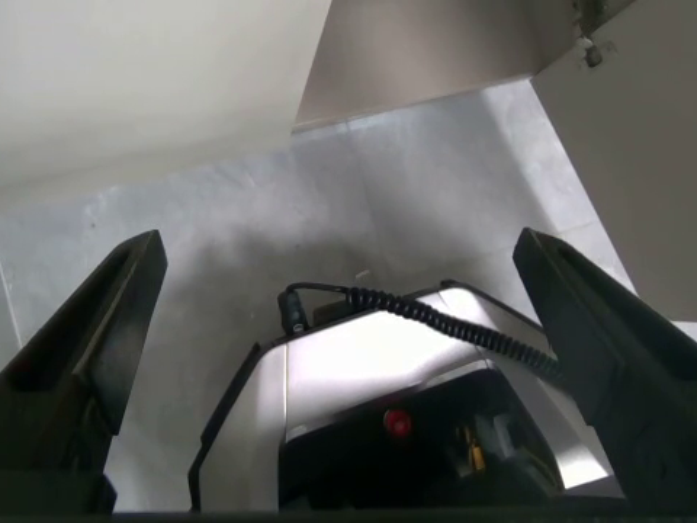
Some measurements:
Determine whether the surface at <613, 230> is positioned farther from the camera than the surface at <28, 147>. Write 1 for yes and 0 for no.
1
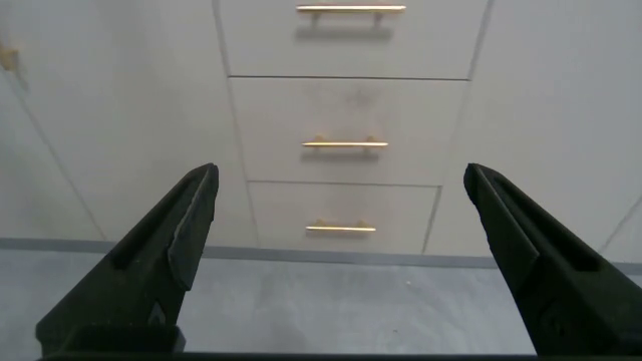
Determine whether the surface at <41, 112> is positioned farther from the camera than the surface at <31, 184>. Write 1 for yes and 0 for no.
0
